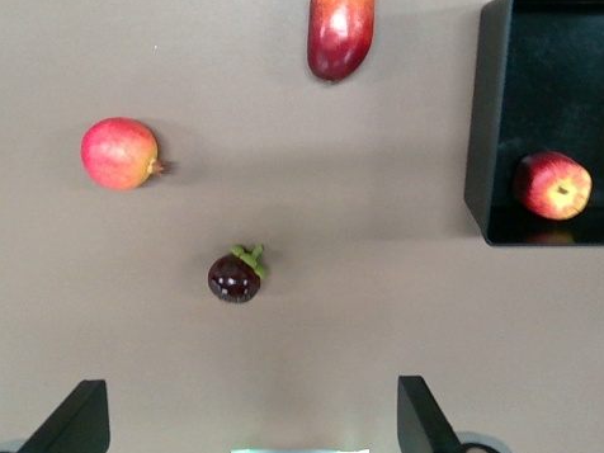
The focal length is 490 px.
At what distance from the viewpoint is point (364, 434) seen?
2.275ft

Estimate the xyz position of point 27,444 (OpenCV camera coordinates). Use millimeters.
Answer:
(-65, 51, 115)

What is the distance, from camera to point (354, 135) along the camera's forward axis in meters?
0.548

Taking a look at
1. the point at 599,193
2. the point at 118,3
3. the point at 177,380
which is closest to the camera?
the point at 118,3

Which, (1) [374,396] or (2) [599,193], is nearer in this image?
(2) [599,193]

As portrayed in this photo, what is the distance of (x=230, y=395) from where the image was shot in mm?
675

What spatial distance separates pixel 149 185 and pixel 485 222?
1.219ft

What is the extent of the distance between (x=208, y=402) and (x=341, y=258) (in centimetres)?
28.1

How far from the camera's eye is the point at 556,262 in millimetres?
599

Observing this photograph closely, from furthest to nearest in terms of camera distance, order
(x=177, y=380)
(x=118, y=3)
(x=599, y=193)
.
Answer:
(x=177, y=380), (x=599, y=193), (x=118, y=3)

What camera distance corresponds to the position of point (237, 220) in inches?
23.05

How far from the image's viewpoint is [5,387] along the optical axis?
681 mm

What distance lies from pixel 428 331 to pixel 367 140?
26.0 cm

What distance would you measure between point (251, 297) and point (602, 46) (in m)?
0.464

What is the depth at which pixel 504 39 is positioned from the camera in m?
0.421

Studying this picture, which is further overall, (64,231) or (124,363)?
(124,363)

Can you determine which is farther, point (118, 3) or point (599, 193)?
point (599, 193)

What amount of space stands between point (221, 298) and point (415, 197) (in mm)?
252

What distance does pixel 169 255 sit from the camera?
0.604 m

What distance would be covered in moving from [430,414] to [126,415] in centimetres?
66.6

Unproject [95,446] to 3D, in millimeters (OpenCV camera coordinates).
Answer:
(-60, 63, 143)

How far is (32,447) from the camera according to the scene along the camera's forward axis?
116 mm

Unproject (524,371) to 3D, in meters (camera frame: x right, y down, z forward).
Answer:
(0.288, 0.187, 0.652)
